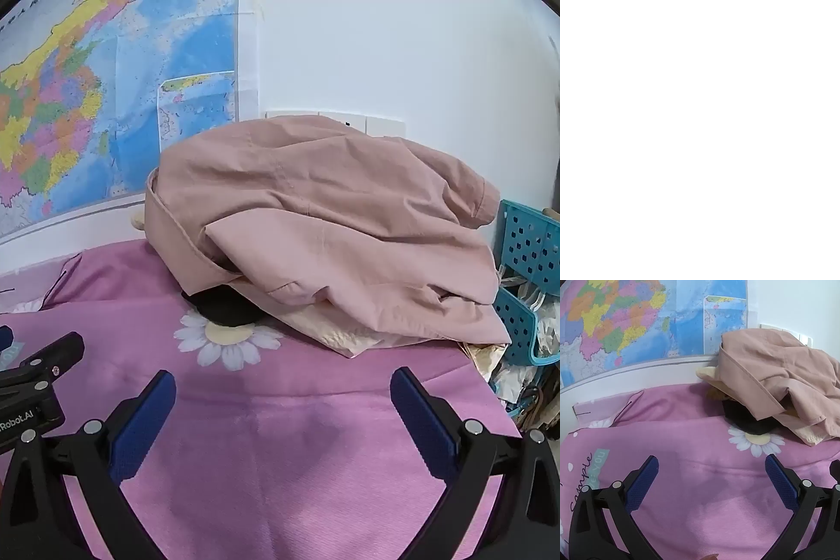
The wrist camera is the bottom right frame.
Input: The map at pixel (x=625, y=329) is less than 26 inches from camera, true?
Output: yes
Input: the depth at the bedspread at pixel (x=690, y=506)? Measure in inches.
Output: 6.8 inches, roughly.
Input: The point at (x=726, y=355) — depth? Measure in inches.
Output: I'd estimate 9.1 inches.
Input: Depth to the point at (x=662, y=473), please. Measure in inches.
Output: 8.9 inches.
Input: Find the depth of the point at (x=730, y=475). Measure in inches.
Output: That's 8.4 inches.
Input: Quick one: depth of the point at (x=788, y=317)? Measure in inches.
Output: Roughly 10.6 inches.
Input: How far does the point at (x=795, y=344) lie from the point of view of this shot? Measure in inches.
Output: About 9.5 inches from the camera.
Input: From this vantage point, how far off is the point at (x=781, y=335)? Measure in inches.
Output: Maybe 9.7 inches.
